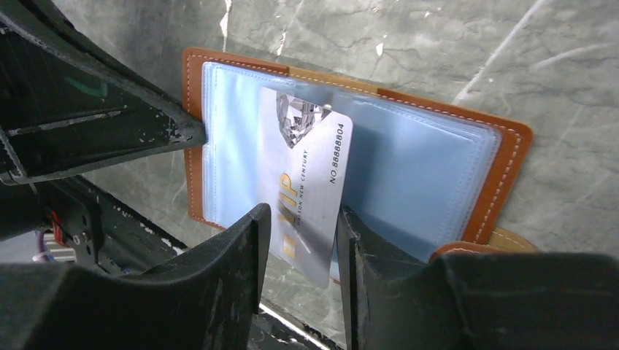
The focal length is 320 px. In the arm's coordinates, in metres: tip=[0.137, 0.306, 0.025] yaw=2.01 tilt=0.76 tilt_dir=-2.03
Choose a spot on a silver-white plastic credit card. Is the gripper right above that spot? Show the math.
Silver-white plastic credit card: at (306, 168)
Going straight down, the gripper lands at: (303, 213)
Offset right in the picture: about 0.003 m
Offset up in the picture: about 0.023 m
Picture right, in the arm's axes = (cos(yaw), sin(yaw)) = (cos(2.01), sin(2.01)) = (-0.425, 0.905)
Picture up, in the arm's axes = (-sin(yaw), cos(yaw)) = (-0.905, -0.425)
Move = offset right * picture right + offset up * picture up = 0.003 * (-0.425, 0.905) + 0.023 * (-0.905, -0.425) = (-0.022, -0.007) m
Goal = tip + move = (0.137, 0.306) + (-0.022, -0.007) = (0.115, 0.299) m
Length of the move = sqrt((-0.022)^2 + (-0.007)^2) = 0.023 m
Lined up (within 0.02 m)? 0.023 >= 0.02, so no
